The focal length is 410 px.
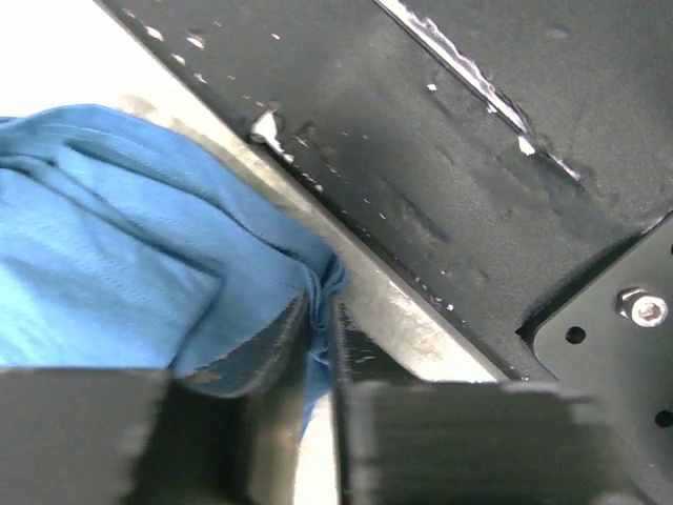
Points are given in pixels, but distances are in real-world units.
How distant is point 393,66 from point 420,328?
94 mm

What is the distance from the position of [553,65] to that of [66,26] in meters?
0.182

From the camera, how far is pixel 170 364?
0.470ft

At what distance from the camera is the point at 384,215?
0.150 m

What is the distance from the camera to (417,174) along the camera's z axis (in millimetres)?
144

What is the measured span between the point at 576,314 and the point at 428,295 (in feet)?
0.161

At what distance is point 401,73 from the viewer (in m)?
0.139

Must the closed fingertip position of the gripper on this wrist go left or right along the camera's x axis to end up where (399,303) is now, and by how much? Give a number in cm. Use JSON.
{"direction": "right", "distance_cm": 3.0}

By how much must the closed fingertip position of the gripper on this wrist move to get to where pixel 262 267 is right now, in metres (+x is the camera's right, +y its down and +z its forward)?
(-0.021, -0.013, 0.005)

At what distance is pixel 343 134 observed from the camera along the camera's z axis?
0.148 metres

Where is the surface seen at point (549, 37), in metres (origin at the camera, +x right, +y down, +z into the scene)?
(0.066, -0.067, 0.125)

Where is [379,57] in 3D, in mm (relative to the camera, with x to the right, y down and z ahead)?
(15, -67, 139)

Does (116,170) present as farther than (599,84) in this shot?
Yes

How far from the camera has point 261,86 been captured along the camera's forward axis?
0.495 ft

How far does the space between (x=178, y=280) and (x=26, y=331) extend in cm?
5.3

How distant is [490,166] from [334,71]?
0.063 meters

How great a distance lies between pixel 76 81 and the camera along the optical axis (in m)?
0.167

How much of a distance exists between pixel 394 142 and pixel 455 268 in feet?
0.163

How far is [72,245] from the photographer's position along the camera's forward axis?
147 mm

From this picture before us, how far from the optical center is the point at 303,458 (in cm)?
17.8

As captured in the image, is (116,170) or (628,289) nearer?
(628,289)

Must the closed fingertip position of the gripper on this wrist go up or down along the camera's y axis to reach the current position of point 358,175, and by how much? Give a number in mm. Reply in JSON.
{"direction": "up", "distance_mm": 47}

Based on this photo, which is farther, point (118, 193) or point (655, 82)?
point (118, 193)

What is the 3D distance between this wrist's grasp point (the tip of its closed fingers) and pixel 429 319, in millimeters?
43

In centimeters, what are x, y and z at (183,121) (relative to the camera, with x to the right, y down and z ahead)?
(-6.0, -5.3, 16.1)
